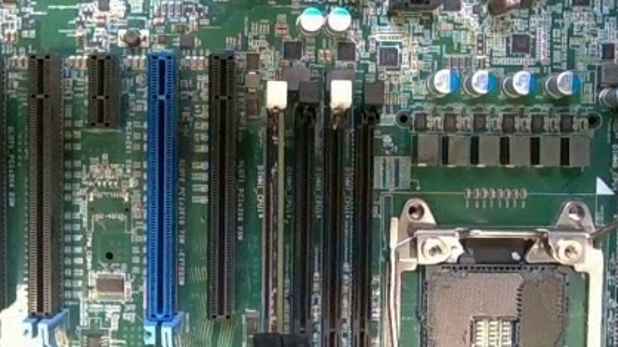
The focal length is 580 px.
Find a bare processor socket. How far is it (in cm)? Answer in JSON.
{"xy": [493, 331], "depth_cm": 20.2}
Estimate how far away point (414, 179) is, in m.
0.203
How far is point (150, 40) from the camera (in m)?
0.204
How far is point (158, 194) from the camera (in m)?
0.199
